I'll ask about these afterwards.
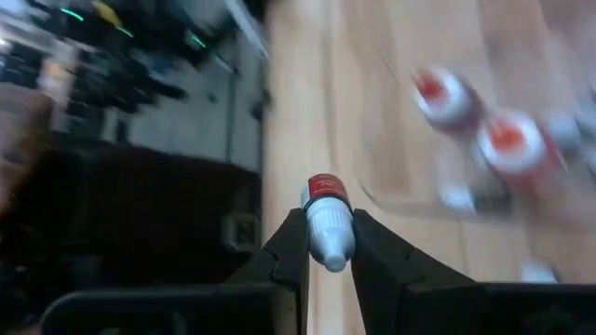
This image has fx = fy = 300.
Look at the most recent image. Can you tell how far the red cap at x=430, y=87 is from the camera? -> It's 18.7 centimeters away.
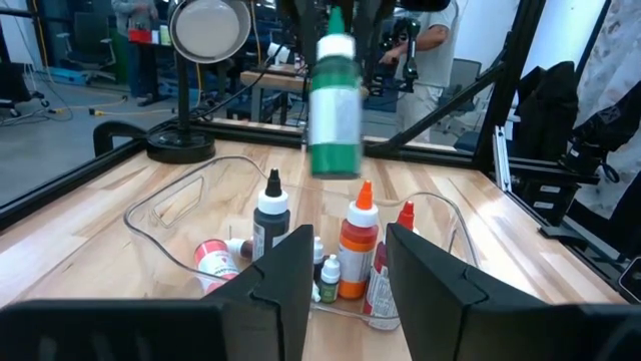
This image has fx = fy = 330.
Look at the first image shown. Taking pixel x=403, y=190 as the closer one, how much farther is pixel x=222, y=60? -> Pixel x=222, y=60 is 36.6 centimeters farther back.
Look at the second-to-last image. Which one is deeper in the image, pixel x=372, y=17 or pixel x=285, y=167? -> Probably pixel x=285, y=167.
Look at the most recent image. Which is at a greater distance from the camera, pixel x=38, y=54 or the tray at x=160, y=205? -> Pixel x=38, y=54 is the farther one.
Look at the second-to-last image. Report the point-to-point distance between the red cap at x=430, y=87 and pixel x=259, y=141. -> Around 34.7 centimeters, point to point.
